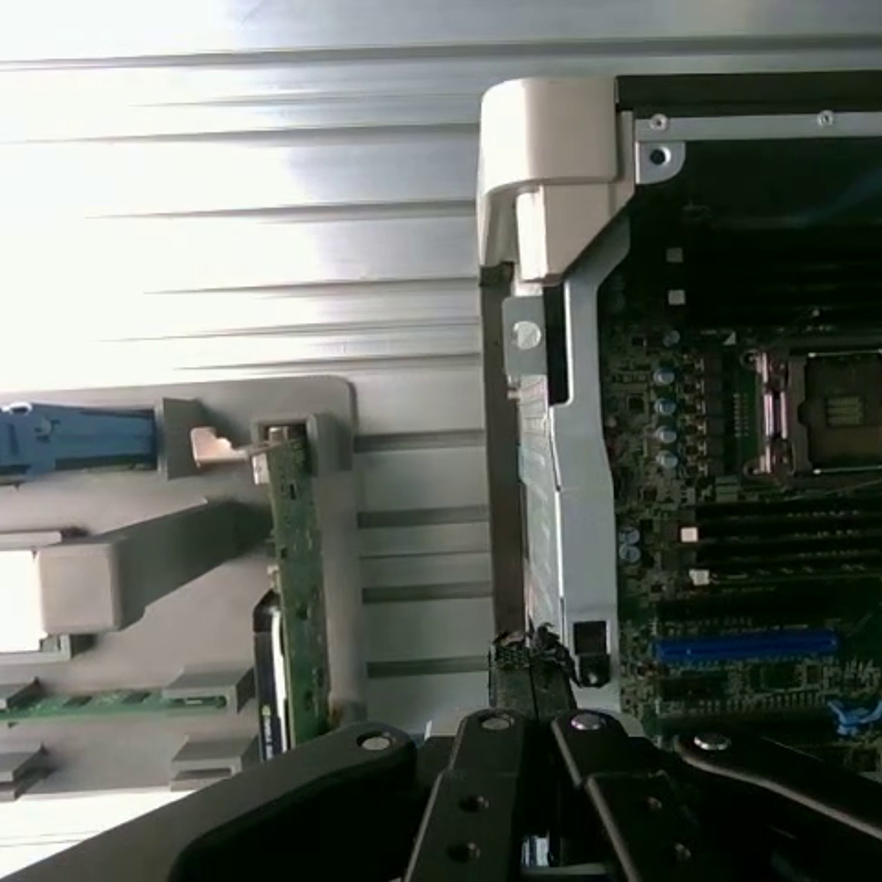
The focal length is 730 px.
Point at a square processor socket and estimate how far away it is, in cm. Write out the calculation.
Position in the image: (846, 399)
Opposite edges: (832, 339), (842, 482)
Size in pixels = sqrt((842 - 832)**2 + (482 - 339)**2) = 143 px
Physical size ~ 7.2 cm
Depth = focal length * physical size / size in pixels = 730 * 7.2 / 143 = 36.8 cm
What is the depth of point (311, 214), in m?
0.370
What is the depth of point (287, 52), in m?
0.367
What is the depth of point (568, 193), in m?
0.210
